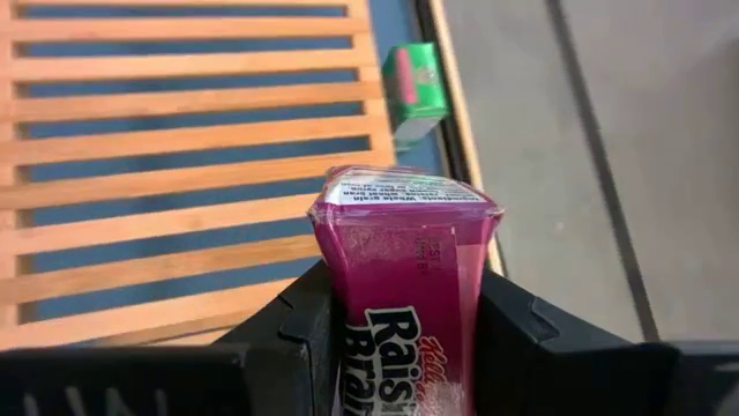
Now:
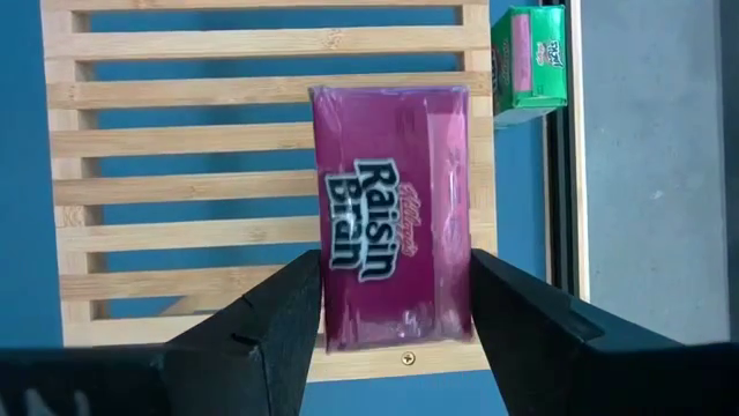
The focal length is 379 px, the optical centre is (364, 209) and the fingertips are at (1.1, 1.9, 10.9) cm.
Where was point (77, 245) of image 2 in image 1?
[4, 249]
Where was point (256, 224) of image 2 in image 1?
[191, 213]
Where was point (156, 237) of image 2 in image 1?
[88, 234]
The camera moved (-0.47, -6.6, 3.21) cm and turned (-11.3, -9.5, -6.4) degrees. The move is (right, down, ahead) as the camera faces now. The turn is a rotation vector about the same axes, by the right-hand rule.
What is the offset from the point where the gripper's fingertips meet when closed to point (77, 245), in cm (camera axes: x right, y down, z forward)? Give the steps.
In image 1: (4, 249)
Lens distortion: small
With the camera's turn undone = (4, 249) rotated by (11.3, 9.5, 6.4) degrees = (108, 141)
Shift in y = 141 - 245 = -104 px
Pixels from centre = 141 - 209 = -68 px
Depth = (focal length * move down - pixels from centre * move ahead) / shift = (379 * (-6.6) - (-68) * 3.21) / (-104) = (-2501.4 - (-218.28)) / (-104) = -2283.12 / (-104) = 22.0 cm
Right of the camera ≈ -16.9 cm
Down from the camera ≈ 2.1 cm
From the fingertips = (right, down, depth) - fingertips = (-16.9, 2.1, 22.0) - (1.1, 1.9, 10.9) = (-18.0, 0.2, 11.1) cm
Between the fingers? no
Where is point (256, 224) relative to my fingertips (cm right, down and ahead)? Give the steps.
In image 1: (191, 213)
Lens distortion: small
With the camera's turn undone = (191, 213) rotated by (11.3, 9.5, 6.4) degrees = (264, 124)
Shift in y = 124 - 224 = -100 px
Pixels from centre = 124 - 209 = -85 px
Depth = (focal length * move down - pixels from centre * move ahead) / shift = (379 * (-6.6) - (-85) * 3.21) / (-100) = (-2501.4 - (-272.85)) / (-100) = -2228.55 / (-100) = 22.3 cm
Right of the camera = (x - centre x) * depth / focal length = (256 - 364) * 22.3 / 379 = -6.4 cm
Down from the camera = (y - centre y) * depth / focal length = (224 - 209) * 22.3 / 379 = 0.9 cm
From the fingertips = (right, down, depth) - fingertips = (-6.4, 0.9, 22.3) - (1.1, 1.9, 10.9) = (-7.5, -1.0, 11.4) cm
Between the fingers? no
